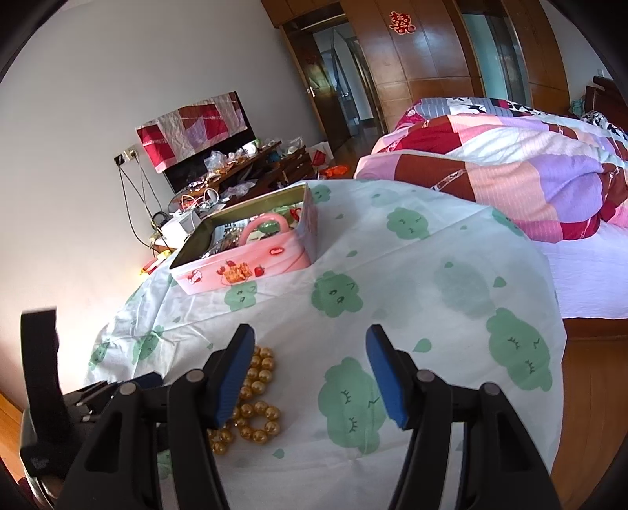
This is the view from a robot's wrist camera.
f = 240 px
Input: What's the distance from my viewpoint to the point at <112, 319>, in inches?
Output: Approximately 13.2in.
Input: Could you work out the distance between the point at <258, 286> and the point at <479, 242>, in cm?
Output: Approximately 24.1cm.
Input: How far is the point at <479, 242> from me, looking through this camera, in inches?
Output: Approximately 7.3in.
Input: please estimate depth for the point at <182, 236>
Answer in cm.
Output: Approximately 113.0cm.
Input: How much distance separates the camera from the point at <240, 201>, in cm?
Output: Approximately 144.0cm.
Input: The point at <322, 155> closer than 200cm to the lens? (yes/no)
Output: No.
